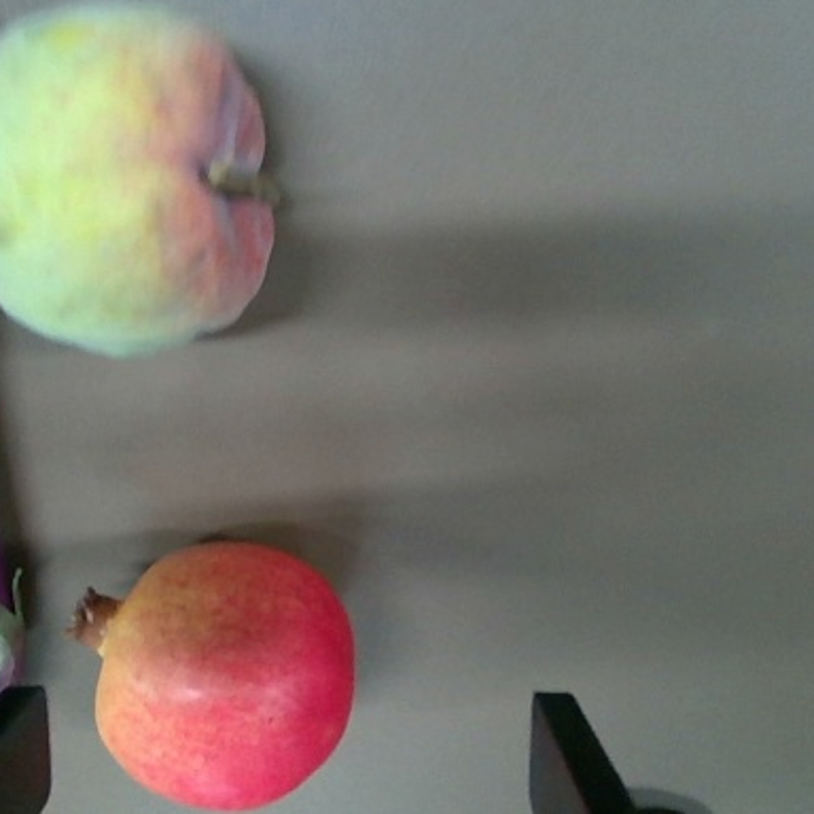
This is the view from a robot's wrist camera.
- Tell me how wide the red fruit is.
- 7.3 cm
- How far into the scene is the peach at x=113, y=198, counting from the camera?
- 16.8 cm
